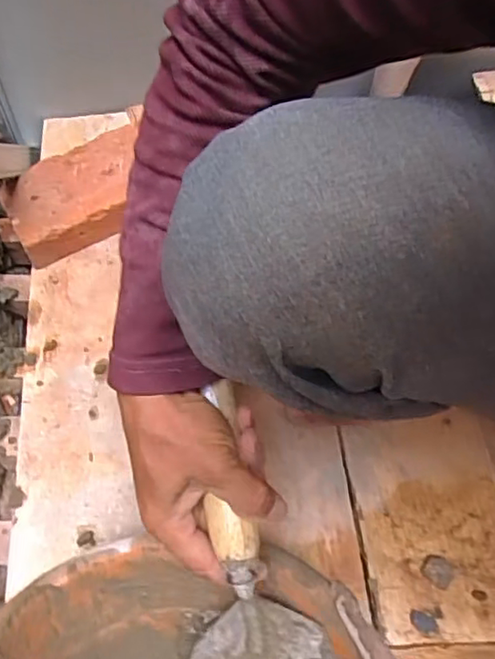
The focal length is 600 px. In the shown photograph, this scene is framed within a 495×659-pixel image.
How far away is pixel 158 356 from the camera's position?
352mm

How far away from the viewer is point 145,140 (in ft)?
1.095

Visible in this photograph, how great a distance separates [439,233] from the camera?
0.208 meters

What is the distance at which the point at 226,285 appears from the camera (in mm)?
208

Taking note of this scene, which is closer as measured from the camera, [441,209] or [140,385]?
[441,209]

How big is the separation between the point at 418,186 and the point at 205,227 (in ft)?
0.244

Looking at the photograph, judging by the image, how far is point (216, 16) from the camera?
0.945 ft

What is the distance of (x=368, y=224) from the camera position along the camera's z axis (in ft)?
0.642

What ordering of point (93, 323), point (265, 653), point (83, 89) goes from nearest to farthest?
1. point (265, 653)
2. point (93, 323)
3. point (83, 89)

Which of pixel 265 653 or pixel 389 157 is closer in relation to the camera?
pixel 389 157

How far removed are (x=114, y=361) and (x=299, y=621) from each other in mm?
200

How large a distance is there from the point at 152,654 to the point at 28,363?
28.6 centimetres

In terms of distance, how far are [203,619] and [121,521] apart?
0.122m

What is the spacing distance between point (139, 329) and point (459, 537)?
0.362 metres

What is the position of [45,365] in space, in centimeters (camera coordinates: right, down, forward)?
(-20.6, 3.5, 58.8)

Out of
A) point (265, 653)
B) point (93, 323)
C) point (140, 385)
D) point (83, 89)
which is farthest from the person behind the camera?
point (83, 89)

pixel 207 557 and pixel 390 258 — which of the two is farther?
pixel 207 557

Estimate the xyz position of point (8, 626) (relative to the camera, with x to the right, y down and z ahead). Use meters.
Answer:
(-0.155, 0.187, 0.384)

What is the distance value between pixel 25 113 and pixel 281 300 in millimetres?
656

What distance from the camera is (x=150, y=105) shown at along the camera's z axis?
1.075ft

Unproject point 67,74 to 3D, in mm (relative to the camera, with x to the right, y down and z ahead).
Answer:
(-224, -317, 689)

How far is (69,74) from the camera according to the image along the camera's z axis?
0.690m

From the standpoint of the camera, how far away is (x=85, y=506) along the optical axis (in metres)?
0.540
